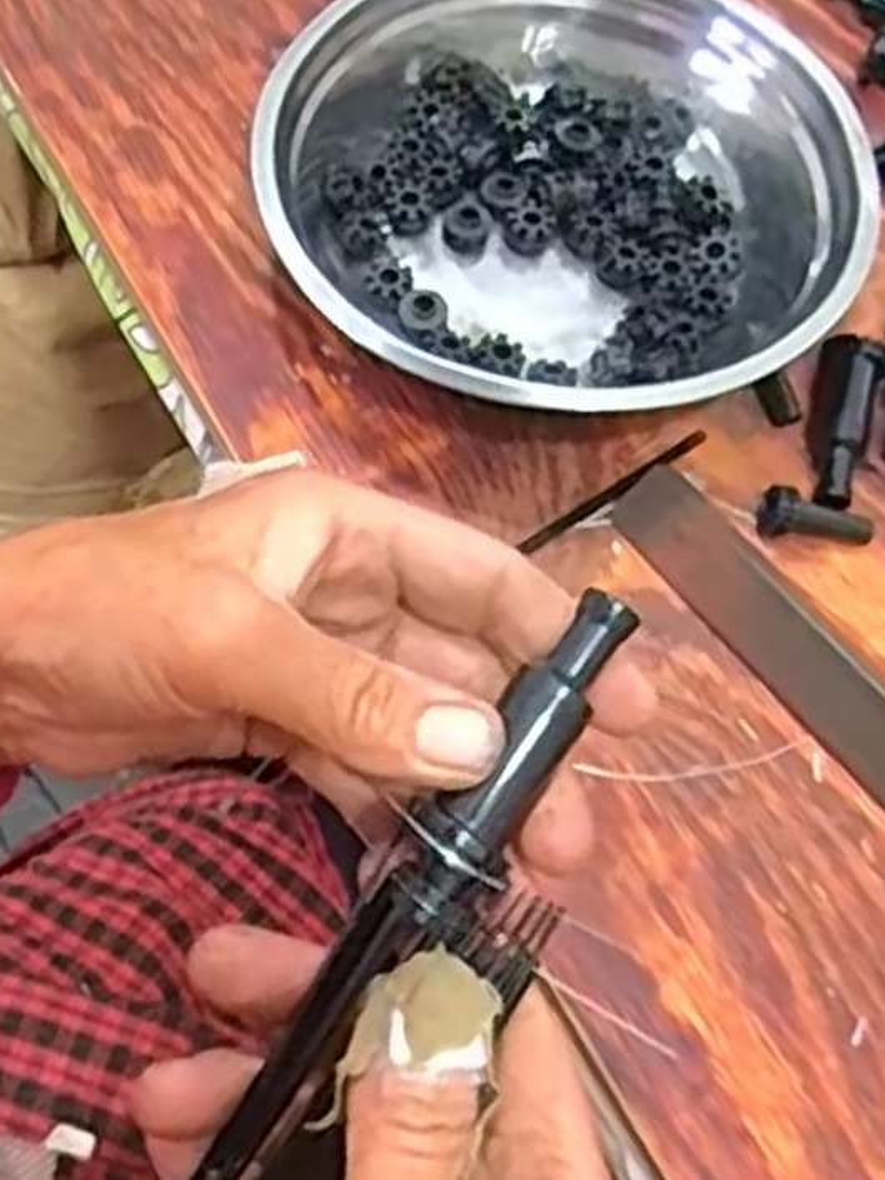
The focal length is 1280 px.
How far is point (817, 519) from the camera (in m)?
0.453
